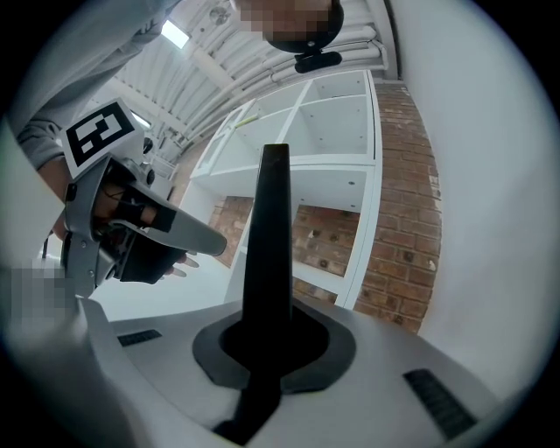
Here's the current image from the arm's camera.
How far back is the spot at pixel (305, 245) relative to the spot at pixel (332, 170), as seen by the camera? Use inches.
11.8 inches

Give the range difference of the spot at pixel (299, 290) relative to the spot at pixel (353, 198). Use inches.
6.5 inches

I want the one farther from the camera, the spot at pixel (399, 248) or the spot at pixel (199, 129).
The spot at pixel (199, 129)

Find the depth of the spot at pixel (367, 197). Use inches.
8.5 inches

The spot at pixel (332, 170) from the spot at pixel (199, 129), distance? Use inches.
122.9 inches

Calculate the distance from the spot at pixel (299, 290) to the spot at pixel (399, 248). Use inches.
16.6 inches

